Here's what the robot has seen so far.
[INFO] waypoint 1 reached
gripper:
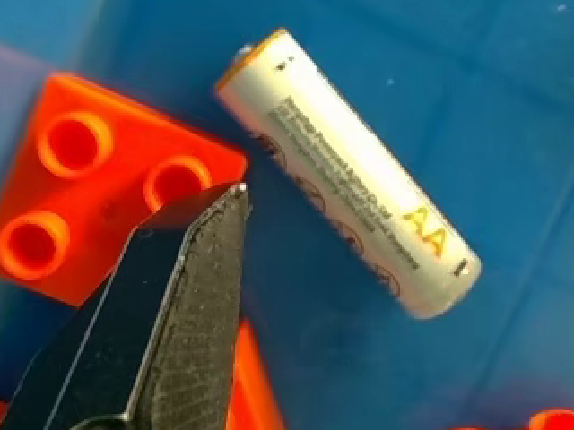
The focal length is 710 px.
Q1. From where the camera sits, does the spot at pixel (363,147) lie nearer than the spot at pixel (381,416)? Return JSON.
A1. {"estimate": true}

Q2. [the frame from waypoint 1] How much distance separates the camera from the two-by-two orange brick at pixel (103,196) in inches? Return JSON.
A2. {"estimate_in": 4.2}

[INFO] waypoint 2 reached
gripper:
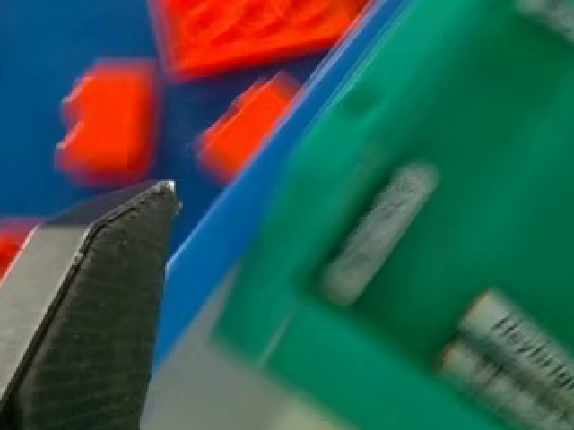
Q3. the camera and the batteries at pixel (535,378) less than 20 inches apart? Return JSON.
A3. {"estimate": true}

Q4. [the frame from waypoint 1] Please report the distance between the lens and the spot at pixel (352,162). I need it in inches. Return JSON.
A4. {"estimate_in": 4.3}

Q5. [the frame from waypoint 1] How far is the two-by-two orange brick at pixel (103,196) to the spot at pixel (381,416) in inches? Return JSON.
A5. {"estimate_in": 2.6}

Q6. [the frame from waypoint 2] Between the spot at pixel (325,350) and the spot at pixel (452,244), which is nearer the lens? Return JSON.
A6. {"estimate": "spot at pixel (325,350)"}

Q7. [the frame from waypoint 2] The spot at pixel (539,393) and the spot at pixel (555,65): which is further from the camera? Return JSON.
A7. {"estimate": "spot at pixel (555,65)"}

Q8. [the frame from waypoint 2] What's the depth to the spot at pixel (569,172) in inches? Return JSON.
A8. {"estimate_in": 8.9}

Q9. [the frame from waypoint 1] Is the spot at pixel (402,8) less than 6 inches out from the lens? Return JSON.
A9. {"estimate": true}

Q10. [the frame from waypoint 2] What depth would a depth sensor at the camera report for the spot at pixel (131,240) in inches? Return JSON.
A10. {"estimate_in": 3.3}

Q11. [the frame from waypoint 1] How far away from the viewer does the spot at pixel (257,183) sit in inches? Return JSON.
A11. {"estimate_in": 4.8}

